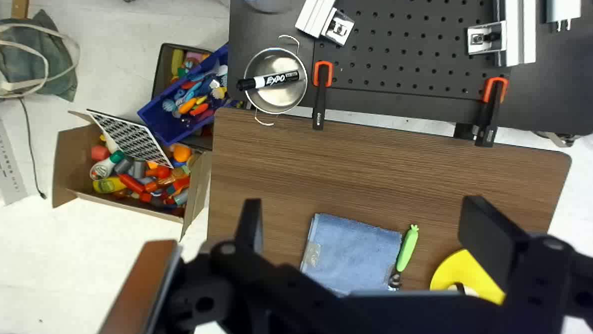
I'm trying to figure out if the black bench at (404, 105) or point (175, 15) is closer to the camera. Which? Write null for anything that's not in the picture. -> It's the black bench at (404, 105).
